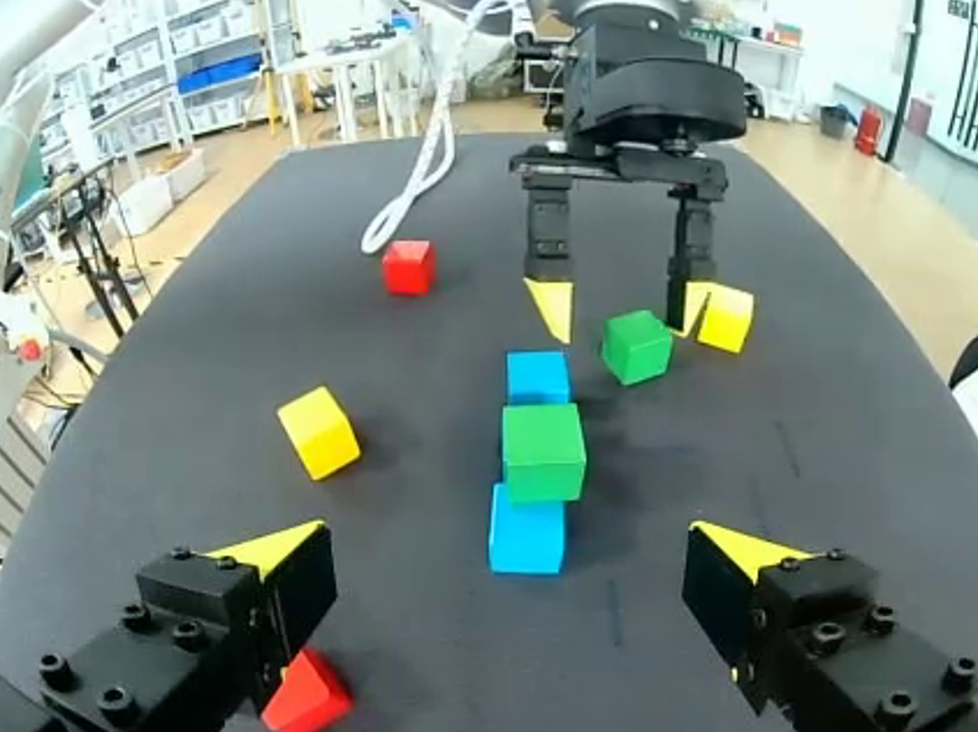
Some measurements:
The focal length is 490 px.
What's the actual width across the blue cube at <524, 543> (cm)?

about 3.0 cm

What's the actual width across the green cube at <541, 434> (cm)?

about 3.0 cm

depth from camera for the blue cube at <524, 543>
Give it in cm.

about 18.5 cm

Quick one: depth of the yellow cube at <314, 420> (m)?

about 0.226 m

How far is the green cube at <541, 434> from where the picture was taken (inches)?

about 7.3 in

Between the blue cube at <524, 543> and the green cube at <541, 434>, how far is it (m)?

about 0.045 m

